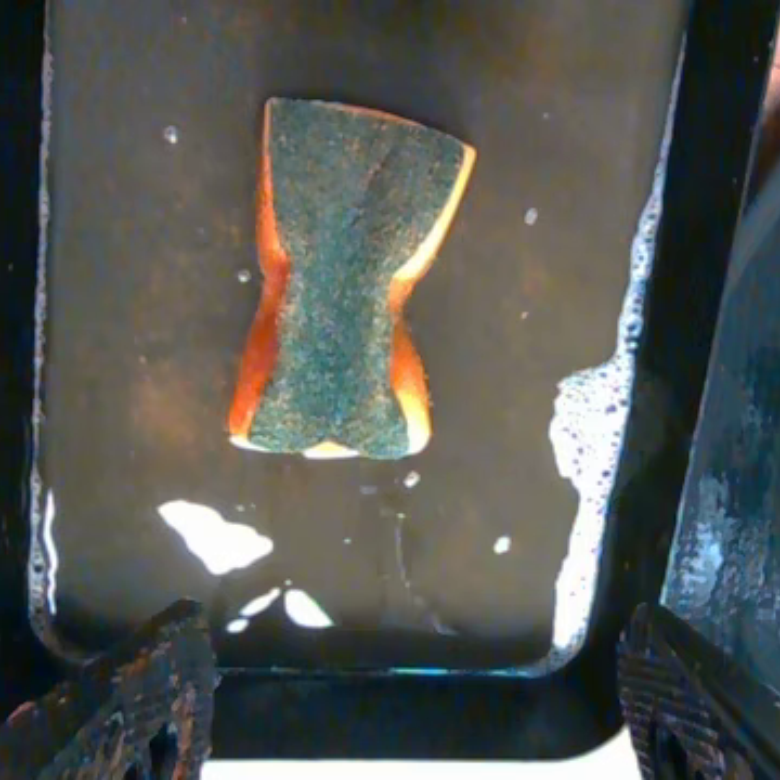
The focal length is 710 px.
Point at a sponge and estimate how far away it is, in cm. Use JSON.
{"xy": [365, 174], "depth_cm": 17.6}
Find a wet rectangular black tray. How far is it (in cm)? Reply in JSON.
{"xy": [293, 716], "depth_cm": 20.6}
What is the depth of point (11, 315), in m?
0.178
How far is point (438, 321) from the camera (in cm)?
20.9
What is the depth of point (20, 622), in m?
0.200
